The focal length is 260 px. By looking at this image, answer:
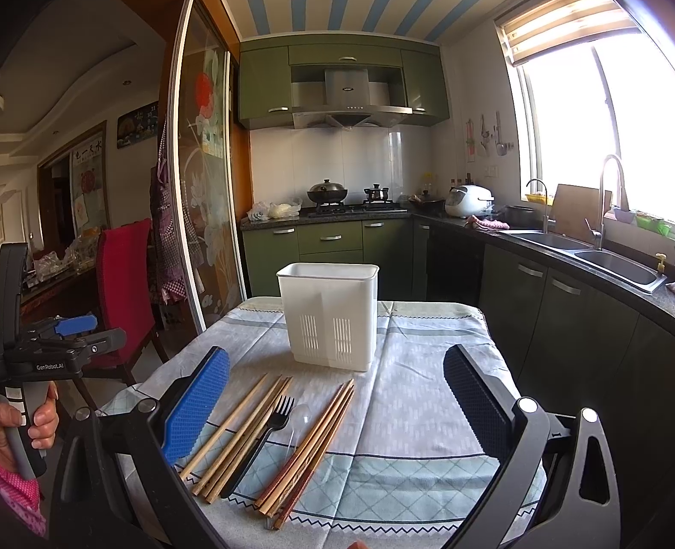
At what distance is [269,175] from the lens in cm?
221.1

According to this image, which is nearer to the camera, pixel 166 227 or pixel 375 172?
pixel 166 227

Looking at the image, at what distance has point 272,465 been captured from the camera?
0.770 feet

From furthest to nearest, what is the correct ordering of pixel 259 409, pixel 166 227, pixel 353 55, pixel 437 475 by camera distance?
pixel 353 55 > pixel 166 227 > pixel 259 409 > pixel 437 475

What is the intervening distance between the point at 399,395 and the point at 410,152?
2.454m

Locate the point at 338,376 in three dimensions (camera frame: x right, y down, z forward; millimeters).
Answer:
(2, 159, 388)

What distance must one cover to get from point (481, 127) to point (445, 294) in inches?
52.04

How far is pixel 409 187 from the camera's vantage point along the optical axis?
2.380 meters

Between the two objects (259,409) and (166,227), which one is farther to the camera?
(166,227)

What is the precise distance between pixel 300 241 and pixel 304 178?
728 mm

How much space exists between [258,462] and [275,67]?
2.332 metres

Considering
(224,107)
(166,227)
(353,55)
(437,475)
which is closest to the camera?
(437,475)

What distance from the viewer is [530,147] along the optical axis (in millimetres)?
1243

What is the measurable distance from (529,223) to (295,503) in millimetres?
1616

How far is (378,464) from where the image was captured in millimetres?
232

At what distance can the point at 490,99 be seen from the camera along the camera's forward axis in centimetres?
136.2

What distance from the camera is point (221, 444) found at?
0.256 meters

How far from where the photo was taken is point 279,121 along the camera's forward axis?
6.262 ft

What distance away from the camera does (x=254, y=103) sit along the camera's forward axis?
1.661 metres

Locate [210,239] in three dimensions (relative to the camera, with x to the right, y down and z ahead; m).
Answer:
(-0.667, -0.186, 1.265)

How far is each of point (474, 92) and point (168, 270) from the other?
2.441 meters

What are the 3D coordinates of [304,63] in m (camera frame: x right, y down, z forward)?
(-0.258, -1.681, 1.595)

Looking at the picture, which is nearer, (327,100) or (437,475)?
(437,475)
